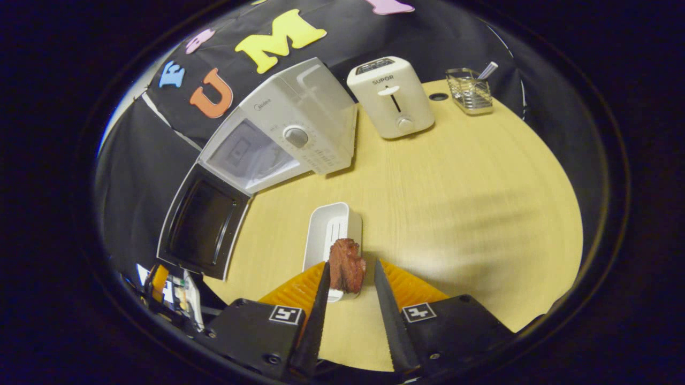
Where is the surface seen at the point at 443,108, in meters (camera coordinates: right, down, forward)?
(0.225, -0.228, 0.295)

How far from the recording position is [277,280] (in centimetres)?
27.4

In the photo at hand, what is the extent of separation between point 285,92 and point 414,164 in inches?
9.31

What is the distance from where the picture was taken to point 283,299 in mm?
84

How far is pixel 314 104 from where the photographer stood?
24.2 centimetres

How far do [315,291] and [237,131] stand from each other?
358 mm

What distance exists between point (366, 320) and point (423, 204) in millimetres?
191

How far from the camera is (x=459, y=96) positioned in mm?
226

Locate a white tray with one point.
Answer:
[330,232]

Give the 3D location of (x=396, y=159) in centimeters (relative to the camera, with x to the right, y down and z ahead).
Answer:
(9.2, -7.5, 28.9)

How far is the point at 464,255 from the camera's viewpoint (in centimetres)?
14.9

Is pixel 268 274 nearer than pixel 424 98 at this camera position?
No

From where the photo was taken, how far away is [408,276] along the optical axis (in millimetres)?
112

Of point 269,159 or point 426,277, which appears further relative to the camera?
point 269,159

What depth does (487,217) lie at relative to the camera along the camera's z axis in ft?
0.505

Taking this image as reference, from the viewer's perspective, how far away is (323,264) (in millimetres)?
140

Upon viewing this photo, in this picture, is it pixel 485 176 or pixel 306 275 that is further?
pixel 485 176
